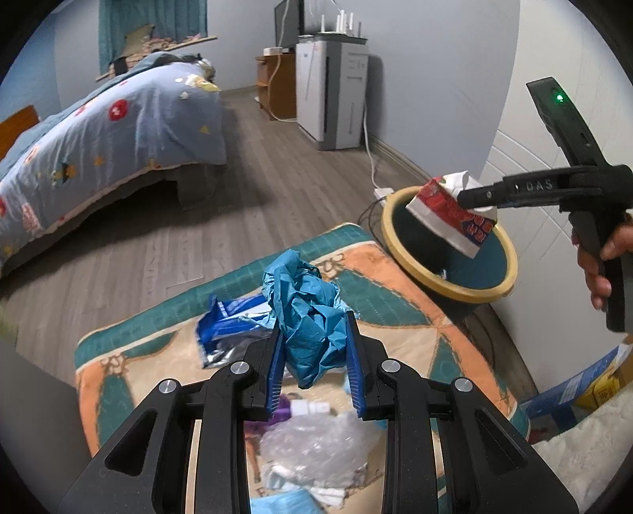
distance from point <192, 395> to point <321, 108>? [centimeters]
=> My estimate is 116.9 centimeters.
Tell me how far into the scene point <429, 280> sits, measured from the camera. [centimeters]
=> The depth is 28.9 centimeters.
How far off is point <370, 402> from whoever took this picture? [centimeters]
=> Approximately 6.3 centimeters.
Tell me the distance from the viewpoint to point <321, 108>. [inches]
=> Estimated at 38.0 inches.
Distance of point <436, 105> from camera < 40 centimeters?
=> nope
